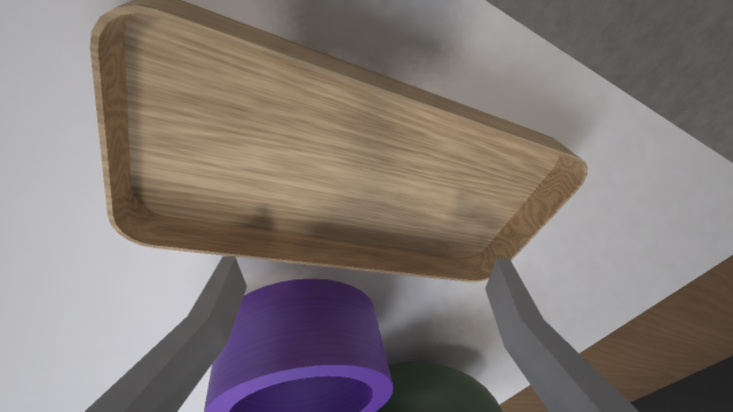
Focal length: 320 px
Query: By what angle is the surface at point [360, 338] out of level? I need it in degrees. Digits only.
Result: 90
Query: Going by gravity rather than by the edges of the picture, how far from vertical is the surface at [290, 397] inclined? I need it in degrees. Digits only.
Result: 0
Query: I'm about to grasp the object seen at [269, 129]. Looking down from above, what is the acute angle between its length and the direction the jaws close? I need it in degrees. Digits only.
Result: 22
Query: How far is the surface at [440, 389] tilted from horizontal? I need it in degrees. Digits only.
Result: 72
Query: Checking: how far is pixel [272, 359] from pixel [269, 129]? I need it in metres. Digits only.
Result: 0.101
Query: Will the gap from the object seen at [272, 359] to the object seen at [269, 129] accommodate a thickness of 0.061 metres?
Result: No
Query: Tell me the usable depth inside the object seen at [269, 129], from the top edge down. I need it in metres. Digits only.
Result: 0.017
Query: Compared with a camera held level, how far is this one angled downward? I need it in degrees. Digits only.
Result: 49
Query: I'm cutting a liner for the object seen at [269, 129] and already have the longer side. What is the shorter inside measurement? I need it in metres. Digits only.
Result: 0.080
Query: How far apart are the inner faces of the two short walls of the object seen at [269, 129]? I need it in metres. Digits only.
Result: 0.176
